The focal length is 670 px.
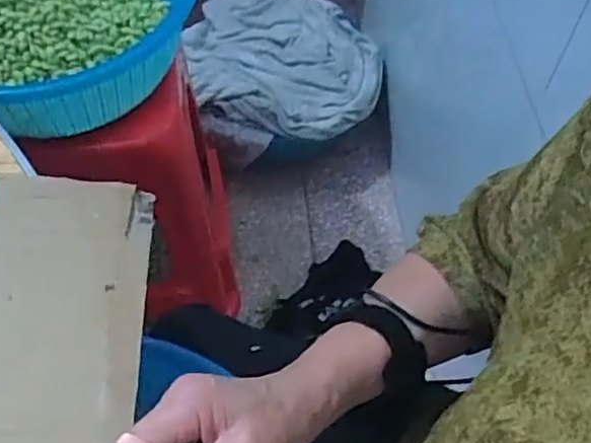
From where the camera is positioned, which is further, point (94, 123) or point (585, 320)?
point (94, 123)

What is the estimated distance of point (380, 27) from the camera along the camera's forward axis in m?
1.439

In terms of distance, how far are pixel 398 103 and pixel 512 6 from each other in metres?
0.290

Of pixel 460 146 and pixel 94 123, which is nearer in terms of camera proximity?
pixel 94 123

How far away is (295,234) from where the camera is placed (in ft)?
4.394

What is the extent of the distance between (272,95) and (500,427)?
42.08 inches

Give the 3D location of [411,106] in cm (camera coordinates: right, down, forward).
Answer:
(22.9, -22.9, 137.9)

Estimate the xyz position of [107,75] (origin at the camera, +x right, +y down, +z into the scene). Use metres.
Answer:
(-0.209, -0.162, 0.736)

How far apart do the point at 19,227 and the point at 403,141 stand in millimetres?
1027

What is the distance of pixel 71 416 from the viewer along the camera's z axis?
1.250 feet

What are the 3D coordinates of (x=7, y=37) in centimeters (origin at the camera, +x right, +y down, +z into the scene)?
(-36.3, -23.3, 82.6)

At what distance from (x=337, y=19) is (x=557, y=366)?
4.098 feet

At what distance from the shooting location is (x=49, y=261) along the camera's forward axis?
0.439 metres

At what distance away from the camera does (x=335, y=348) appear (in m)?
0.402

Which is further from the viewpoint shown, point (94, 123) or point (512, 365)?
point (94, 123)

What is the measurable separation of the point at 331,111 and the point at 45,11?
586 millimetres

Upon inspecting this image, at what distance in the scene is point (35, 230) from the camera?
44.8 centimetres

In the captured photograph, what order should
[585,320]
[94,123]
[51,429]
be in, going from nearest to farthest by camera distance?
[585,320] → [51,429] → [94,123]

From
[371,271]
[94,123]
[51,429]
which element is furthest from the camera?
[371,271]

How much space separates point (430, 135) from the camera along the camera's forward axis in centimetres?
137.7

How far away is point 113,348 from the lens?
407 millimetres

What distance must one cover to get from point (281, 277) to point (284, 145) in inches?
9.99

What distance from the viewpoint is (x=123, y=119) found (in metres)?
0.863
